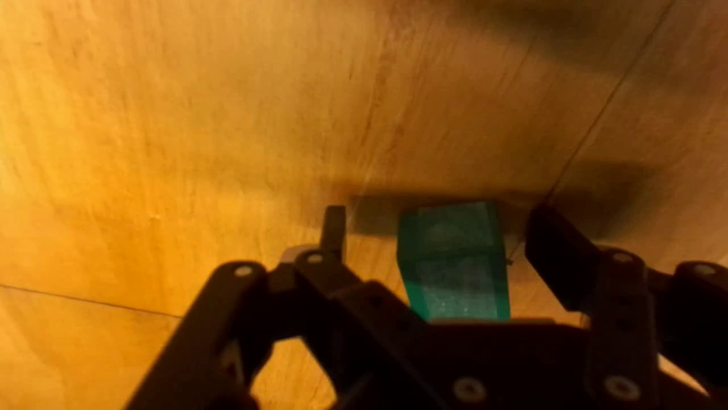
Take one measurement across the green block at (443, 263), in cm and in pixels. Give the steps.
Real size ≈ 3.7 cm
Opposite edges: (399, 267), (505, 259)
Apparent size = √((505 − 399)² + (267 − 259)²) = 106 px
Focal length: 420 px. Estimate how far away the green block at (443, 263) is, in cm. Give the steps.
Depth = focal length × real size / apparent size = 420 × 3.7 / 106 = 14.7 cm
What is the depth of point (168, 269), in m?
0.21
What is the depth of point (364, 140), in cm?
15.7
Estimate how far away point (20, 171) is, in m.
0.18
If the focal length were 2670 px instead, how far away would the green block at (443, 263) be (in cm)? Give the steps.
Depth = focal length × real size / apparent size = 2670 × 3.7 / 106 = 93.2 cm
